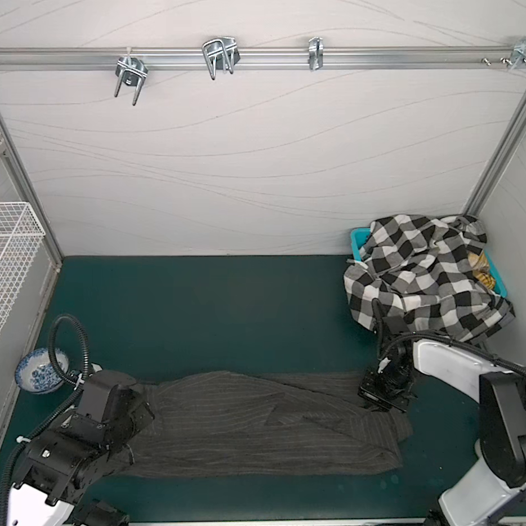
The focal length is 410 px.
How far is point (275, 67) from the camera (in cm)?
81.6
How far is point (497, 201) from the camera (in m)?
1.078
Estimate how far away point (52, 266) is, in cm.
125.9
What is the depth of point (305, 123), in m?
0.955
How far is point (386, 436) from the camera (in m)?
0.881
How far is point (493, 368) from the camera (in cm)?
54.1
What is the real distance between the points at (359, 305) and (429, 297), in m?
0.169
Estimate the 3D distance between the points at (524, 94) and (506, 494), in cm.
85.6
